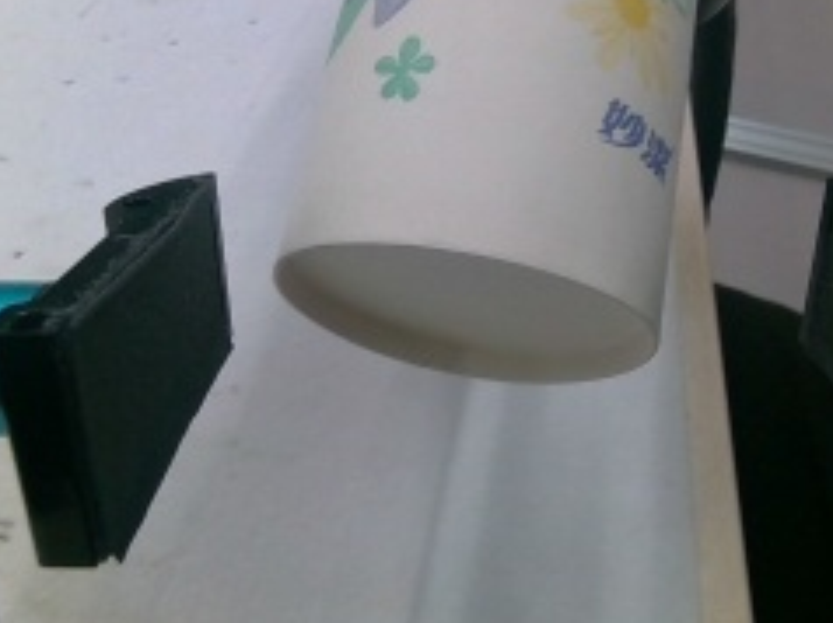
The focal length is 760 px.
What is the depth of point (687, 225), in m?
0.253
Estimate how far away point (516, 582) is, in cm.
17.5
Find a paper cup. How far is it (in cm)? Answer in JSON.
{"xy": [477, 239], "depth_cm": 9.4}
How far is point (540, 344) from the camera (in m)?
0.115
